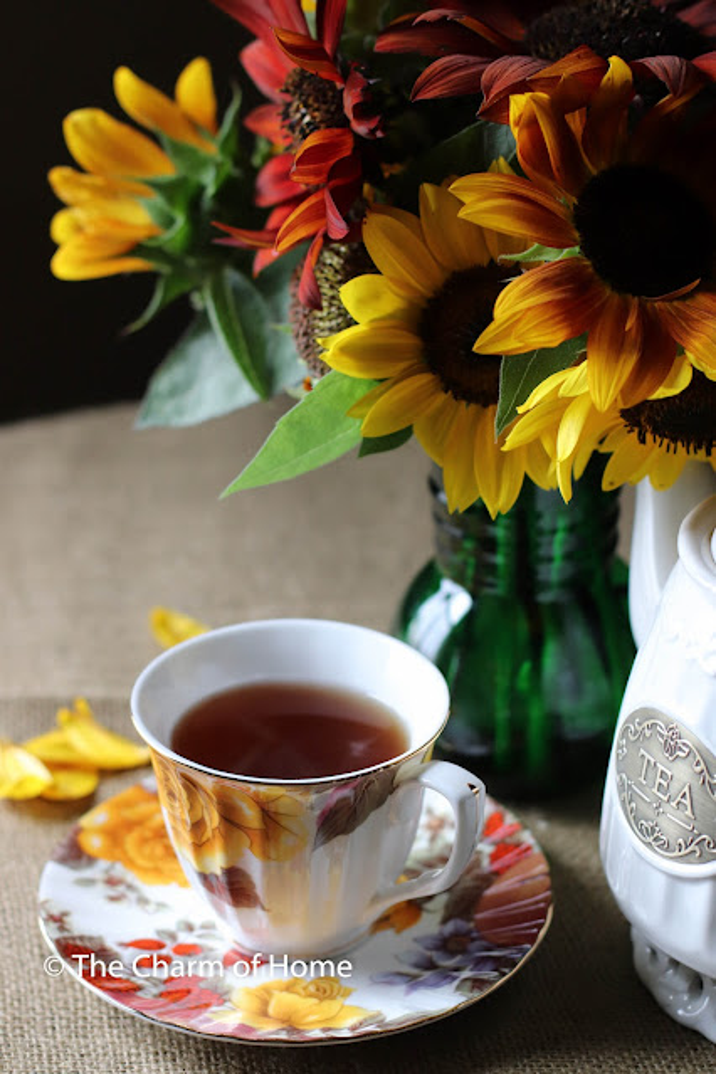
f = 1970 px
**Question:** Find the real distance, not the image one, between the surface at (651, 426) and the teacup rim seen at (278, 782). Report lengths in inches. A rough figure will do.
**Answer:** approximately 5 inches

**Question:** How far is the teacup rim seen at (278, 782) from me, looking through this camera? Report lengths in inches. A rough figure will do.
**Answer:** approximately 21 inches

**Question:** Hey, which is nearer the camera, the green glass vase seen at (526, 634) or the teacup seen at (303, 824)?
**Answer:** the teacup

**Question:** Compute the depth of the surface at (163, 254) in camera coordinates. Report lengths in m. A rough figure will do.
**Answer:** approximately 0.62 meters

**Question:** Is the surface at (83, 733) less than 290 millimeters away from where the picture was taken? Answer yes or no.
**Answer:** no

